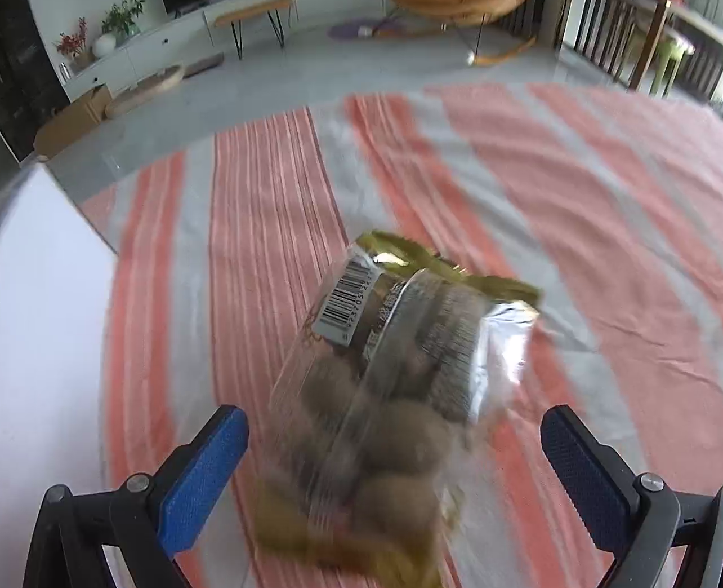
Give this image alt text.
A gripper reaching towards a clear package of round brown items on a striped cloth.

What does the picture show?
It shows a see-through package of round brown items on a striped cloth, with gripper fingers on either side.

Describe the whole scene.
A clear plastic package with gold ends and round brown items inside lies on a pink, red and pale striped cloth, between two dark gripper fingers with blue pads. A white surface is at the left edge. Behind it is a room with a pale floor, a white cabinet, a cardboard box and some wooden furniture.

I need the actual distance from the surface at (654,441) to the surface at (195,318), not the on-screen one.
25.4 centimeters

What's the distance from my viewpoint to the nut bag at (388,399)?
9.2 centimeters

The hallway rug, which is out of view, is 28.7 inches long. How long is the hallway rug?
28.7 inches

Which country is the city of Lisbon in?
Portugal

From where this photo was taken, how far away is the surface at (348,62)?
149.0 centimeters

